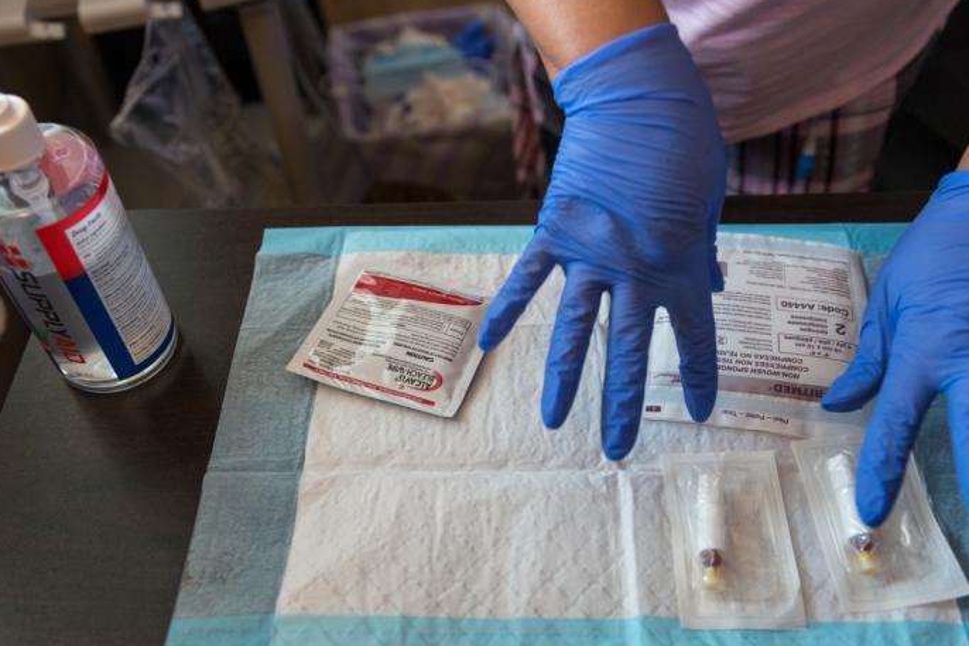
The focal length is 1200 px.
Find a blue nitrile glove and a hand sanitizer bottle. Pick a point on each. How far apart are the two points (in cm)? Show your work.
Blue nitrile glove: pixel (629, 228), depth ~ 61.4 cm
Hand sanitizer bottle: pixel (54, 232), depth ~ 57.5 cm
Gap across the image ~ 28.1 cm
Depth gap = 61.4 - 57.5 = 3.9 cm
Distance = sqrt(gap across the image**2 + depth gap**2) = sqrt(28.1**2 + 3.9**2) = 28.4 cm
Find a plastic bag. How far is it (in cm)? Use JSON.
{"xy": [192, 118], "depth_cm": 118.4}
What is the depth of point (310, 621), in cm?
57.1
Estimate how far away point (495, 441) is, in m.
0.63
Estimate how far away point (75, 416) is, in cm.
66.5
